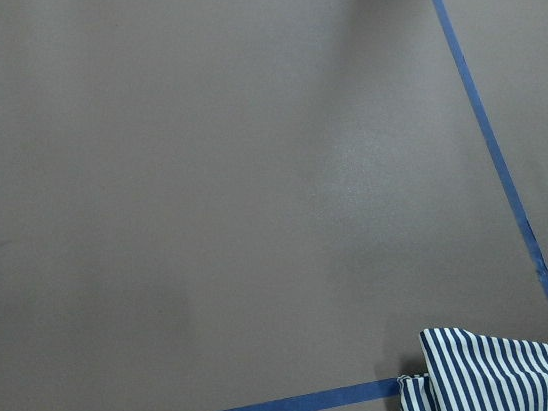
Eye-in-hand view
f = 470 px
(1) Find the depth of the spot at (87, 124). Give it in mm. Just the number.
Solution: 321
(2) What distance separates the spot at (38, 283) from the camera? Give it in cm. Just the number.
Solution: 27.8
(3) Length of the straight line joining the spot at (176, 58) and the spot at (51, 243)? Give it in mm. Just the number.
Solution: 163
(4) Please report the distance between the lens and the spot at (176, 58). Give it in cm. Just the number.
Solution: 35.3
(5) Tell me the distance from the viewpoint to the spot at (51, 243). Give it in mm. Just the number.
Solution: 288
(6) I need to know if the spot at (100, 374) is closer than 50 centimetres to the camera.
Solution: Yes.
